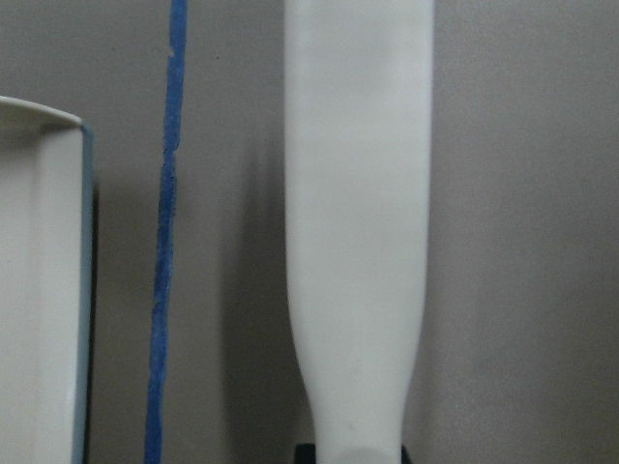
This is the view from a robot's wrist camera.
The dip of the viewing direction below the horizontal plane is 87°.
